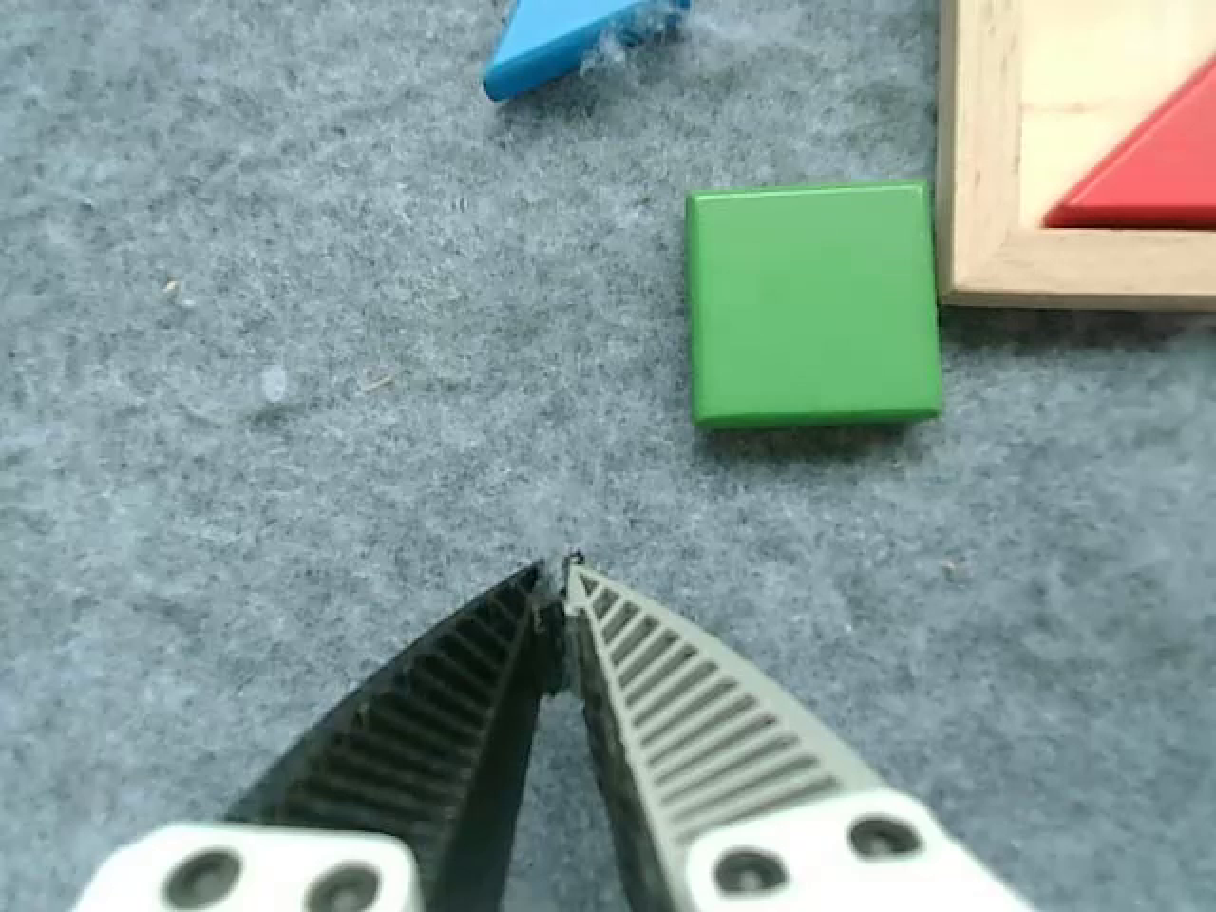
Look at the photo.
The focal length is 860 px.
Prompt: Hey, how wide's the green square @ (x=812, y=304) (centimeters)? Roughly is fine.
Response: About 4 centimeters across.

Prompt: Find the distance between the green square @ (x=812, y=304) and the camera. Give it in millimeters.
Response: It's about 124 millimeters away.

